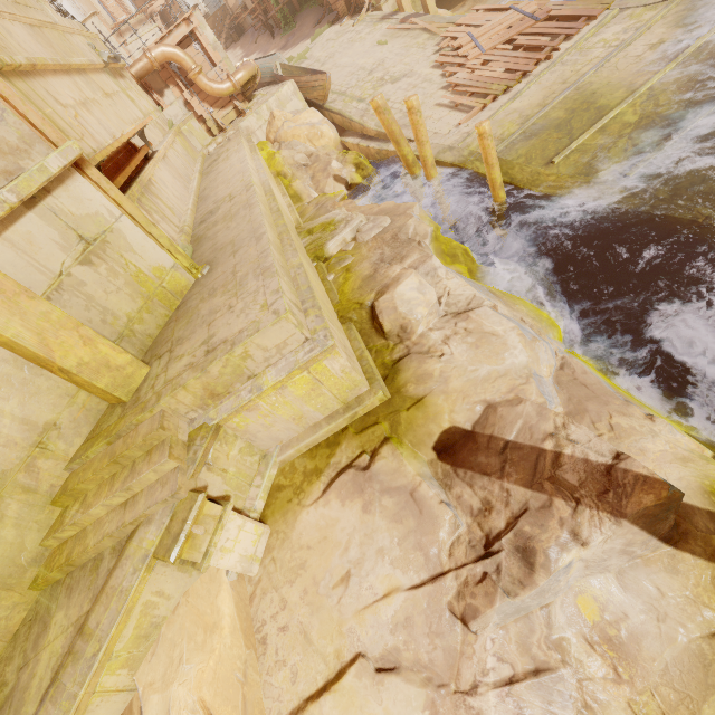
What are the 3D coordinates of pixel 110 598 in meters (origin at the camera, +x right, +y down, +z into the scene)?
(-2.06, 2.01, 2.98)

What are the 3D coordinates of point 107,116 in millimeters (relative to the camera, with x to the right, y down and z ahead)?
(-5609, -5409, 8031)

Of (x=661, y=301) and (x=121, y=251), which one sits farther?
(x=661, y=301)

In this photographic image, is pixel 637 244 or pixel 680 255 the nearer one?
pixel 680 255

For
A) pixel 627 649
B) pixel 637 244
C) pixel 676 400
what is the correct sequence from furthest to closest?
pixel 637 244
pixel 676 400
pixel 627 649

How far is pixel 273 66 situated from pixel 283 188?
36.7 ft

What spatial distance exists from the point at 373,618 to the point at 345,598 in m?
0.30

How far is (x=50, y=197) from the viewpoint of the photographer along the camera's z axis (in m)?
4.00

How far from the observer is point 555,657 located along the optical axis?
2631 mm

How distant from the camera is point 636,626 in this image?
2.58 metres

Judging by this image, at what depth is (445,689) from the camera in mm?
2707

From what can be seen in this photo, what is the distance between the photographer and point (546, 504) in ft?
9.80

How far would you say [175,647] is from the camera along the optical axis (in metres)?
3.09

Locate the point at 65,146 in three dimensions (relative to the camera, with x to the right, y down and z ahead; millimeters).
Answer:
(-3275, -2361, 4008)

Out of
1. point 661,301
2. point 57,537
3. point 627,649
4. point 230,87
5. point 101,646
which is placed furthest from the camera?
point 230,87

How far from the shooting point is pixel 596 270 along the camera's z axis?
653cm

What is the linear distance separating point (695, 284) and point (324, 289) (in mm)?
5767

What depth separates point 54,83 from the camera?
6.63m

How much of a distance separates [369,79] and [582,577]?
17090 millimetres

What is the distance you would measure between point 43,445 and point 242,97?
16671mm

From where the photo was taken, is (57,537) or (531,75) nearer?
(57,537)

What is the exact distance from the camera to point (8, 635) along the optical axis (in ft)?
11.1

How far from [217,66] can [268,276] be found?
612 inches
